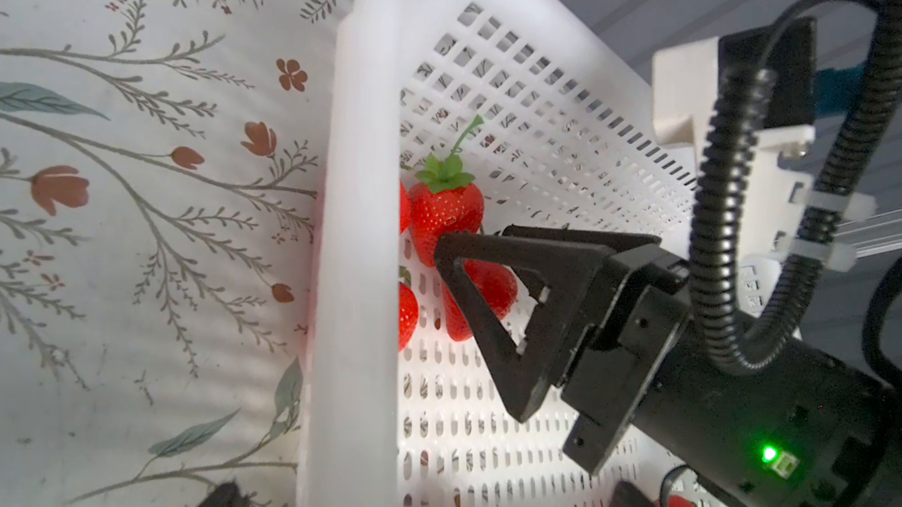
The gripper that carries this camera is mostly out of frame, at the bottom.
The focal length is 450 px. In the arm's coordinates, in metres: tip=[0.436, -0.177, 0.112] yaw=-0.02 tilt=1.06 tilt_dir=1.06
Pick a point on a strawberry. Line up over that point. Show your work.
Strawberry: at (448, 204)
Where the gripper would land: (258, 486)
Gap right in the picture ~ 0.057 m
Gap up in the picture ~ 0.110 m
Picture right, in the arm's axes = (cos(yaw), sin(yaw)) = (cos(-0.02), sin(-0.02)) = (1.000, -0.020)
Picture up, in the arm's axes = (-sin(yaw), cos(yaw)) = (0.020, 1.000)
Move = gap right * picture right + gap up * picture up = 0.057 * (1.000, -0.020) + 0.110 * (0.020, 1.000) = (0.059, 0.109) m
Goal = tip + move = (0.436, -0.177) + (0.059, 0.109) = (0.495, -0.068) m
Distance to move = sqrt(0.059**2 + 0.109**2) = 0.124 m
Lined up to begin with (within 0.02 m)? 0.124 >= 0.02, so no
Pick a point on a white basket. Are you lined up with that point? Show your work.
White basket: at (461, 42)
Where the gripper would land: (258, 486)
Gap right in the picture ~ 0.027 m
Gap up in the picture ~ 0.152 m
Picture right, in the arm's axes = (cos(yaw), sin(yaw)) = (cos(-0.02), sin(-0.02)) = (1.000, -0.020)
Picture up, in the arm's axes = (-sin(yaw), cos(yaw)) = (0.020, 1.000)
Move = gap right * picture right + gap up * picture up = 0.027 * (1.000, -0.020) + 0.152 * (0.020, 1.000) = (0.030, 0.151) m
Goal = tip + move = (0.436, -0.177) + (0.030, 0.151) = (0.466, -0.026) m
Distance to move = sqrt(0.030**2 + 0.151**2) = 0.154 m
Lined up (within 0.02 m)? 0.154 >= 0.02, so no
